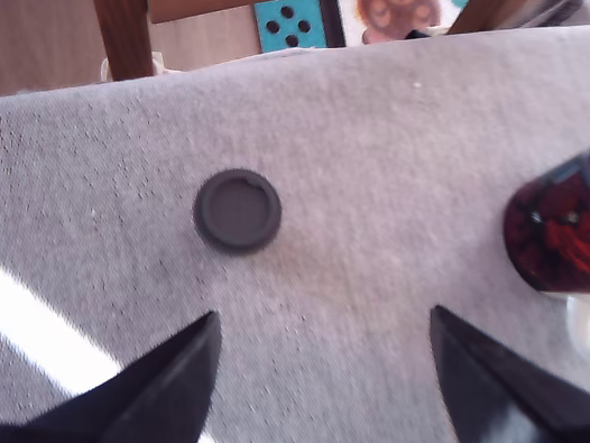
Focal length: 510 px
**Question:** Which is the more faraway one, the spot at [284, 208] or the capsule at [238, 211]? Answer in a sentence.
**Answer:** Of the spot at [284, 208] and the capsule at [238, 211], the more remote from the camera is the spot at [284, 208].

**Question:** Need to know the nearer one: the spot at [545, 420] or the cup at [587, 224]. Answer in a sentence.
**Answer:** The spot at [545, 420] and the cup at [587, 224] differ in depth, and the closer of them is the spot at [545, 420].

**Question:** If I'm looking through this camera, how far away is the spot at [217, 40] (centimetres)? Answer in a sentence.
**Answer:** The estimated depth of the spot at [217, 40] from the camera is 94.8 cm.

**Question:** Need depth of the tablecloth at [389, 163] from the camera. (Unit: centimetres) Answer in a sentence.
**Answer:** Seen from the camera, the tablecloth at [389, 163] lies at a depth of 26.3 cm.

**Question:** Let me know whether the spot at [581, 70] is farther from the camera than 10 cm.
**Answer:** Yes

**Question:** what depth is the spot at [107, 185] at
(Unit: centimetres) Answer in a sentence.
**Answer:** The spot at [107, 185] appears at a camera distance of 22.7 cm.

